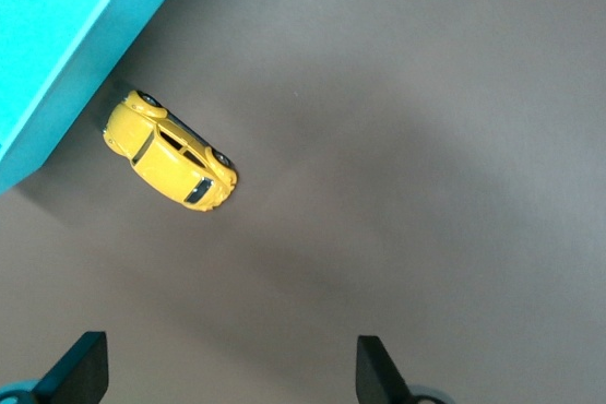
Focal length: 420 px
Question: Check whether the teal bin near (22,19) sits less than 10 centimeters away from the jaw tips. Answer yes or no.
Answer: no

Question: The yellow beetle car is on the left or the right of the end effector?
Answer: For the yellow beetle car, it's left.

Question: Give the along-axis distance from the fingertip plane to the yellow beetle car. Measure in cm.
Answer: Around 14.3 centimeters to go.

